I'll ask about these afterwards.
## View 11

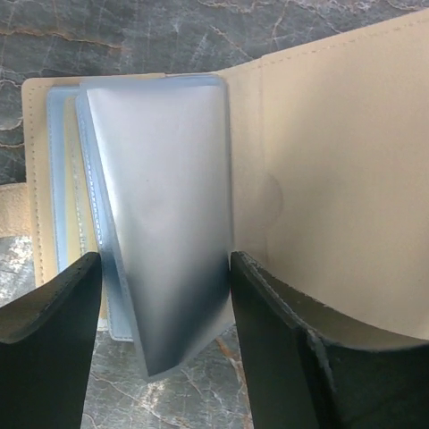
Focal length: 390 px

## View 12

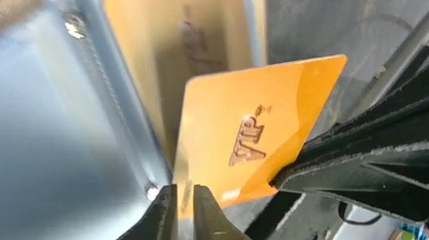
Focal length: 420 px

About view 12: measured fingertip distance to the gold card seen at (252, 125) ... 3 cm
